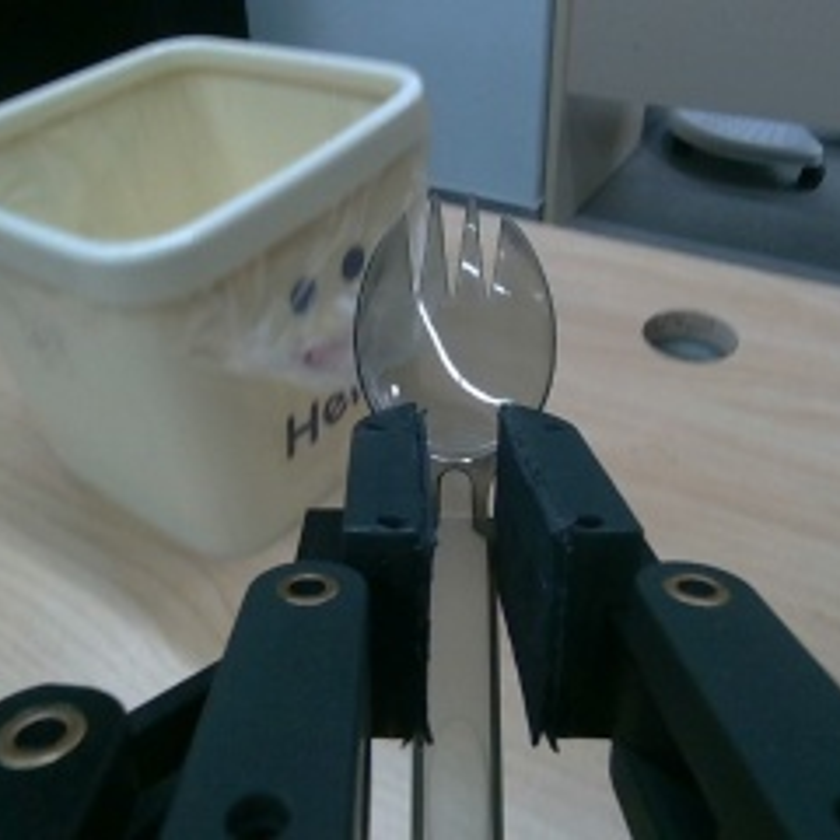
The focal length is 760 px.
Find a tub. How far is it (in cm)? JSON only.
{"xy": [162, 281], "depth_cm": 22.2}
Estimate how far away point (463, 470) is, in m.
0.12
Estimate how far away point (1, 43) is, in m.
1.45
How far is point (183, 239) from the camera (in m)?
0.22
